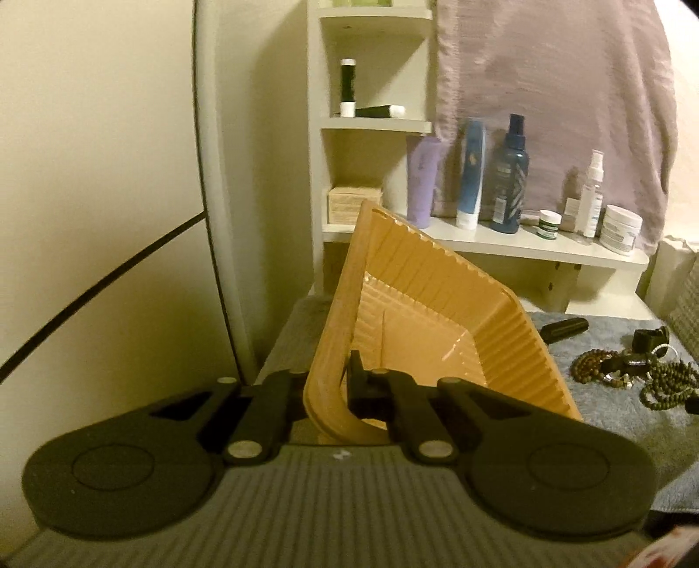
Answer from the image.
The straight-line distance between the orange plastic tray at pixel [419, 306] and the surface at [285, 234] is 247mm.
The straight-line distance between the cream shelf at pixel [524, 244] and the surface at [514, 32] is 281mm.
The straight-line distance between the surface at [551, 192] and the surface at [548, 75] is 165mm.
The straight-line distance between the surface at [91, 354] and the surface at [188, 235] is 208mm.
The picture puts the orange plastic tray at pixel [419, 306] at a depth of 336mm.
